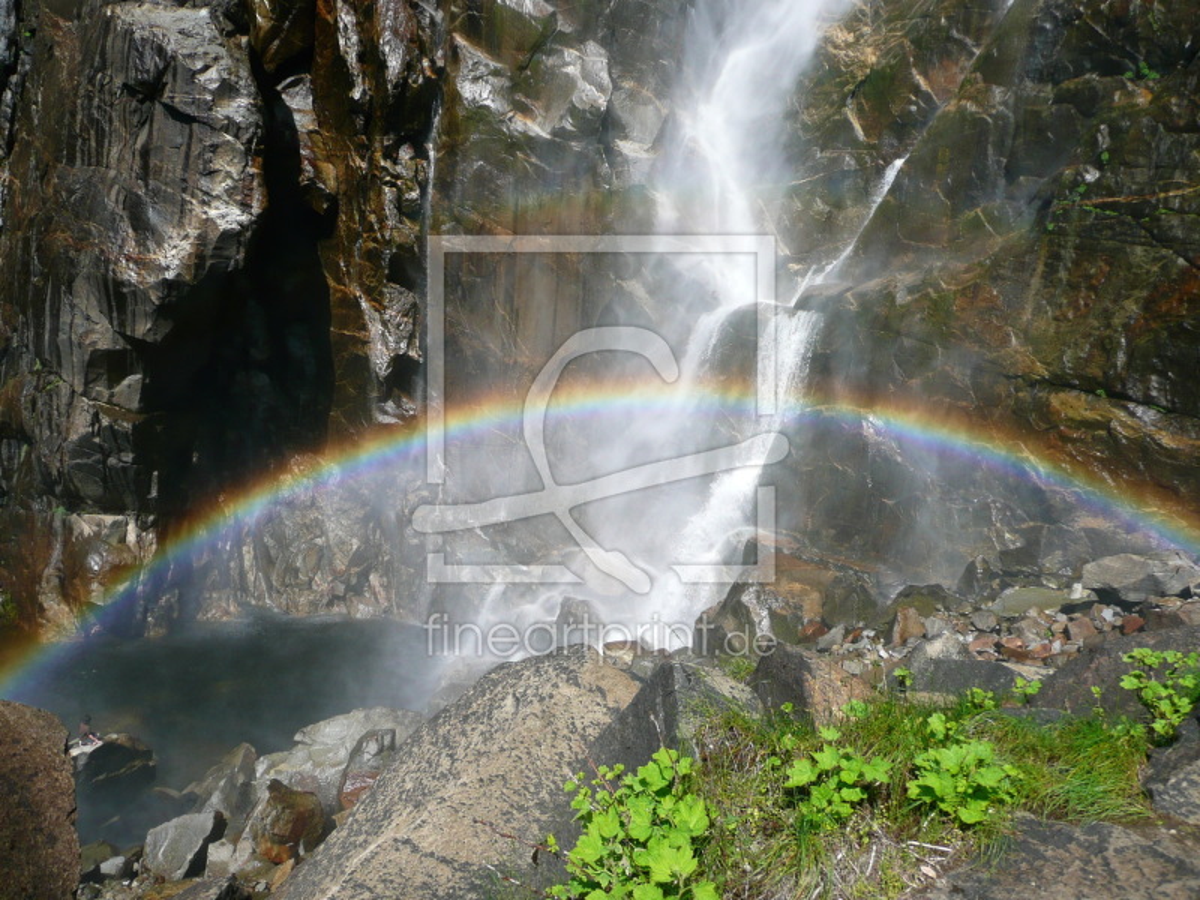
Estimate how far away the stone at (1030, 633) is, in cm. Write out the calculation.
Opposite edges: (1011, 631), (1047, 631)
True size ≈ 34.9 cm
Size in pixels = 1047 - 1011 = 36 px
Focal length ≈ 750 px
Depth = focal length * true size / size in pixels = 750 * 34.9 / 36 = 727.1 cm
